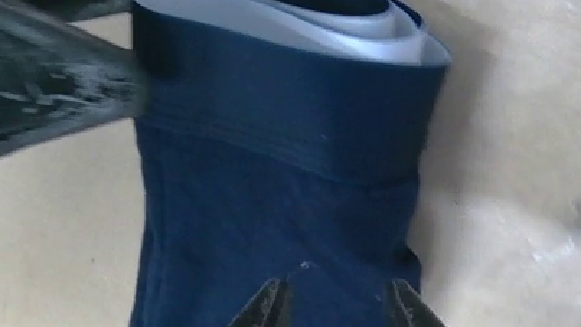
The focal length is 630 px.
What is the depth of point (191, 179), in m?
0.174
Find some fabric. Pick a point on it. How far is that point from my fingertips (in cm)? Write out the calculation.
Where the fingertips would meet: at (336, 292), depth ≈ 15.0 cm
Fabric: at (294, 65), depth ≈ 14.2 cm
Forward = object depth − fingertip depth = 14.2 − 15.0 = -0.8 cm
Right of the fingertips ≈ -0.9 cm
Down from the fingertips ≈ -5.2 cm
Straight-line distance = √(forward² + right² + down²) = √((-0.8)² + (-0.9)² + (-5.2)²) = 5.3 cm
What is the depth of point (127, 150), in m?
0.235
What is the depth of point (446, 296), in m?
0.195
